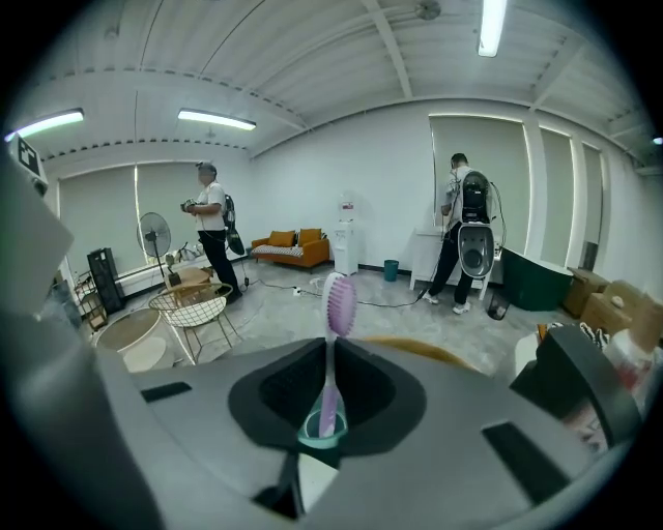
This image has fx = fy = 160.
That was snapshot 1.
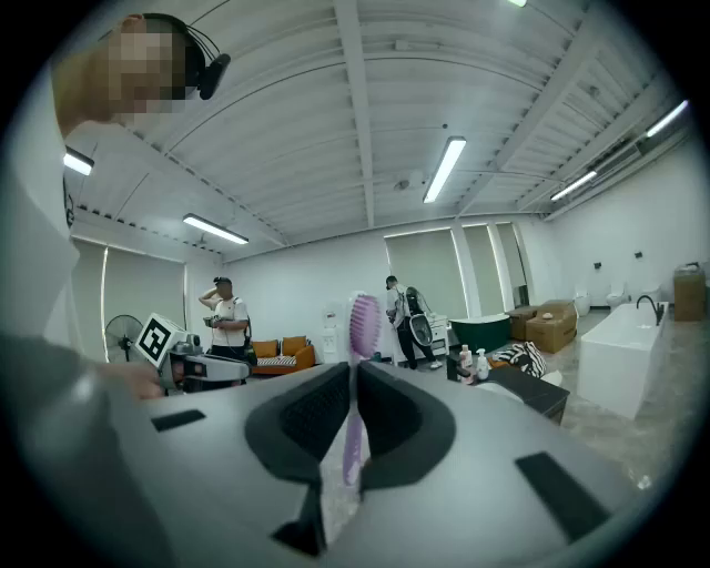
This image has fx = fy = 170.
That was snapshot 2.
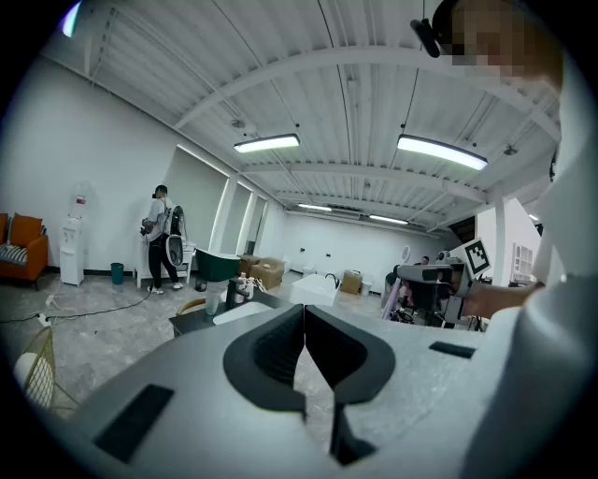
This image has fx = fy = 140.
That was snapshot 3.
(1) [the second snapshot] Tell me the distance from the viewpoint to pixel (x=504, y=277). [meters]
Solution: 2.98 meters
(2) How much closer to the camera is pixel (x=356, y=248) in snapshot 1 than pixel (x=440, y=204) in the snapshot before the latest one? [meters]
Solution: 0.40 meters
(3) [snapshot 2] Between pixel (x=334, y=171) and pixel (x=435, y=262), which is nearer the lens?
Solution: Pixel (x=334, y=171)
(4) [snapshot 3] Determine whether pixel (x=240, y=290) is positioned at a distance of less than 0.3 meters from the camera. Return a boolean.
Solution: False
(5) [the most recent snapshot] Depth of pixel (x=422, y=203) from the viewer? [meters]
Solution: 2.86 meters
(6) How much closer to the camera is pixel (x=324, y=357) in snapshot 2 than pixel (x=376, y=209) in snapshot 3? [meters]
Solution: 0.87 meters
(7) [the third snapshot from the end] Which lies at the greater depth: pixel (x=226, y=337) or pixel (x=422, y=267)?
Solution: Pixel (x=422, y=267)
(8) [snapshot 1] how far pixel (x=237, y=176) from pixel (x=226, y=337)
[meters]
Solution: 3.80 meters
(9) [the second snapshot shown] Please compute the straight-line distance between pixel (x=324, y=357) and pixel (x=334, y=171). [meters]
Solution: 2.89 meters
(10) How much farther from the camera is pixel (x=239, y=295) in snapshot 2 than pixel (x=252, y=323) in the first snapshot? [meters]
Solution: 1.99 meters
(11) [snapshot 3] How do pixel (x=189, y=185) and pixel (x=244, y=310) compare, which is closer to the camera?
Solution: Pixel (x=244, y=310)
